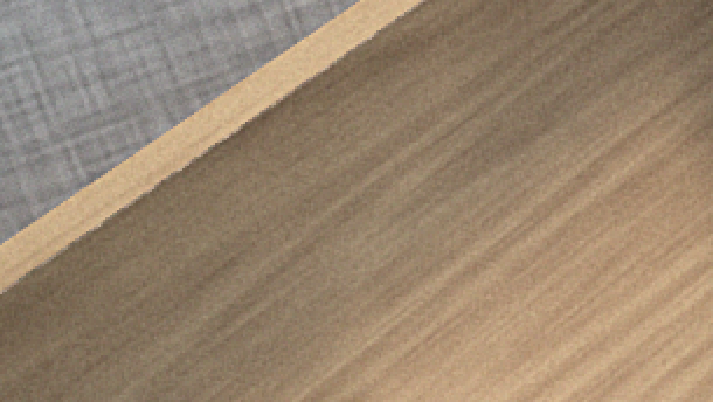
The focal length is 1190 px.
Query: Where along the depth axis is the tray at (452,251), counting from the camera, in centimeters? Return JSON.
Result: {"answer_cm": 21.0}
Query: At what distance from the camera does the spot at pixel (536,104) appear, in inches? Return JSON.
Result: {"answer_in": 8.6}
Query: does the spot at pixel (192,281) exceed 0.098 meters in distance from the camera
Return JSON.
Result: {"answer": true}
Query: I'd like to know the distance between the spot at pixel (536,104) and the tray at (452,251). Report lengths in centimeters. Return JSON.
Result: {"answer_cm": 3.2}
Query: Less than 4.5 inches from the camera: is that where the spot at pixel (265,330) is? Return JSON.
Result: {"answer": false}
